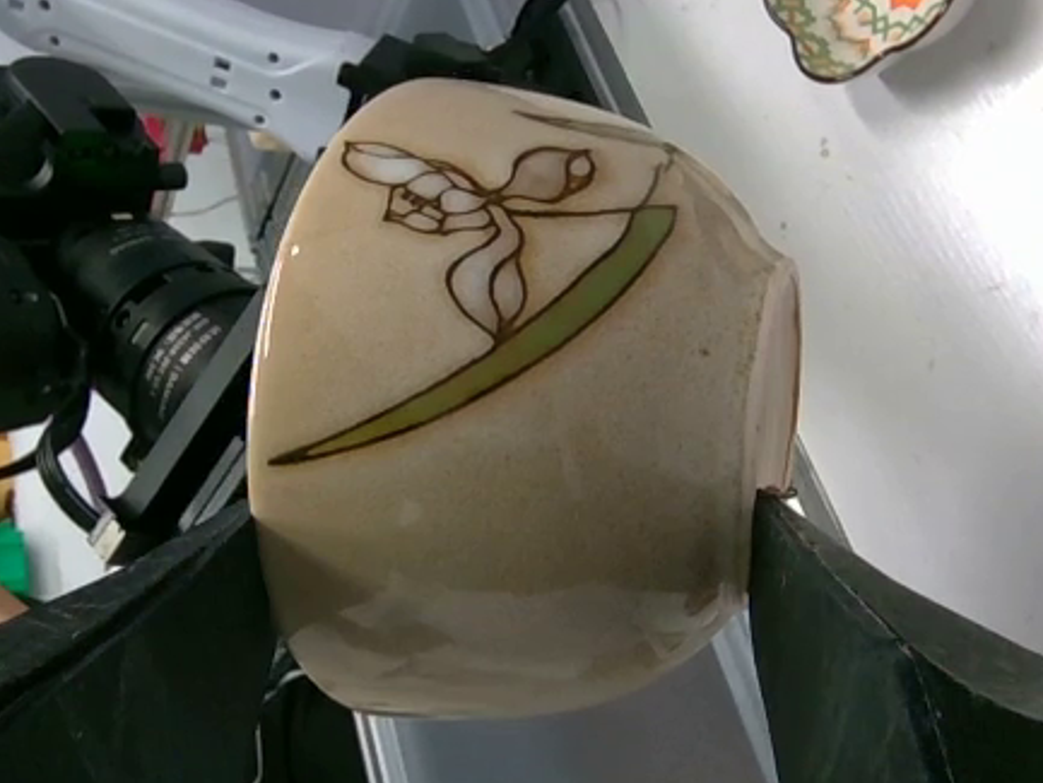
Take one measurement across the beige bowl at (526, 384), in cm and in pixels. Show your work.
True size ≈ 9.6 cm
Opposite edges: (482, 713), (564, 102)
Size in the image = √((564 - 482)² + (713 - 102)²) = 616 px
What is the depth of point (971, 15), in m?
0.373
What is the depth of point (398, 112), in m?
0.141
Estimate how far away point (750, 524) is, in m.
0.139
